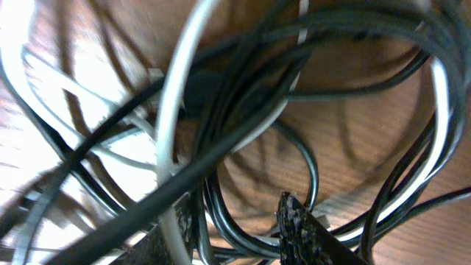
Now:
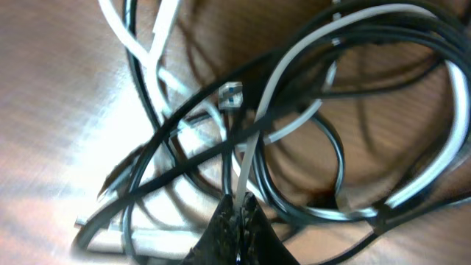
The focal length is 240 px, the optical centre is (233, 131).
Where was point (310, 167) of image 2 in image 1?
[275, 184]
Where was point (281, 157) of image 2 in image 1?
[240, 172]
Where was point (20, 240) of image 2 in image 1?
out of view
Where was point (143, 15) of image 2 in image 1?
out of view
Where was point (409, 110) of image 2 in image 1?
[386, 116]
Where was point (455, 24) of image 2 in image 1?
[437, 18]
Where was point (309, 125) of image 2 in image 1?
[273, 133]
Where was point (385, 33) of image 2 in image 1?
[364, 21]
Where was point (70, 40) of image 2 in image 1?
out of view
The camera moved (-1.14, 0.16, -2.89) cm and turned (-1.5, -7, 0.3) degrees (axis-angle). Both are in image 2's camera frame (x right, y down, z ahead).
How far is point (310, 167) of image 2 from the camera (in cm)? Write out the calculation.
Same point in image 1: (275, 184)
Lens distortion: small
Corrected for the turn = (275, 184) rotated by (1.5, 7, -0.3) degrees = (306, 179)
Parallax in y = 179 − 167 = 12 px
Pixels from centre = 179 − 131 = 48 px
Depth = (focal length × move down − pixels from centre × move ahead) / parallax = (240 × 0.16 − 48 × (-2.89)) / 12 = (38.4 − (-138.72)) / 12 = 177.12 / 12 = 14.8 cm
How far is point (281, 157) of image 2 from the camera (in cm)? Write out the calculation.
Same point in image 1: (240, 172)
Lens distortion: small
Corrected for the turn = (240, 172) rotated by (1.5, 7, -0.3) degrees = (270, 166)
Parallax in x = 270 − 281 = -11 px
Pixels from centre = 270 − 233 = 37 px
Depth = (focal length × move right − pixels from centre × move ahead) / parallax = (240 × (-1.14) − 37 × (-2.89)) / (-11) = (-273.6 − (-106.93)) / (-11) = -166.67 / (-11) = 15.2 cm
